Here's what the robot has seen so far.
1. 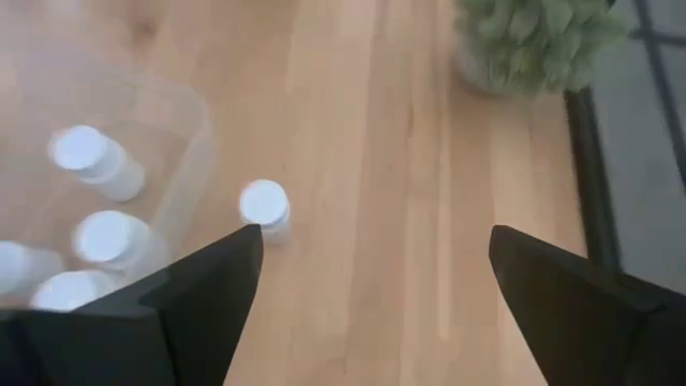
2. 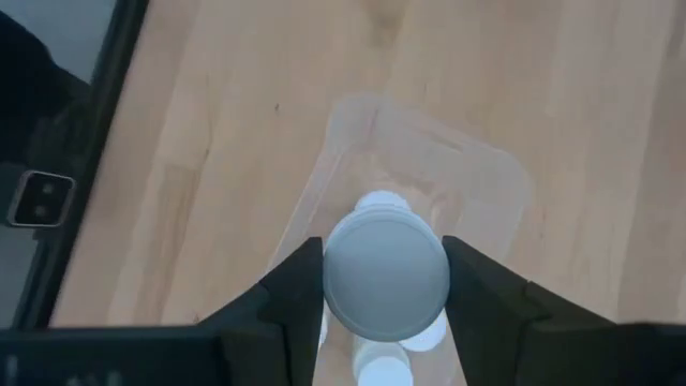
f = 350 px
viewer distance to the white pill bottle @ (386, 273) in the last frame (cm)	9.4
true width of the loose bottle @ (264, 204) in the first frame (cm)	3.8
